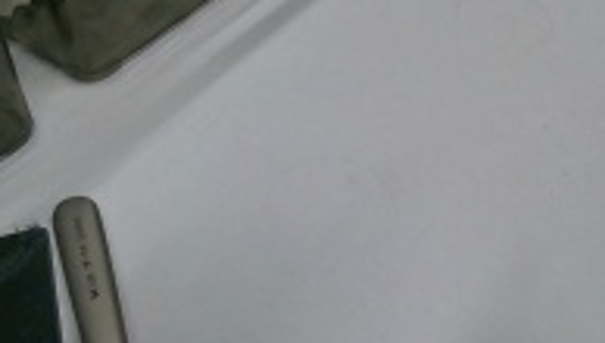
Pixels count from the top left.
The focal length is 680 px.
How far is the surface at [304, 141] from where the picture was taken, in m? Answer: 0.223 m
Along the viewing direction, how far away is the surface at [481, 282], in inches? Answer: 7.4 in
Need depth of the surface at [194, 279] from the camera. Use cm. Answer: 18.7 cm
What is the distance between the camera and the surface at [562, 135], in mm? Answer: 229 mm
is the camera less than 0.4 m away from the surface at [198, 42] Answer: Yes
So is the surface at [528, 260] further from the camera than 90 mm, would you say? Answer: Yes
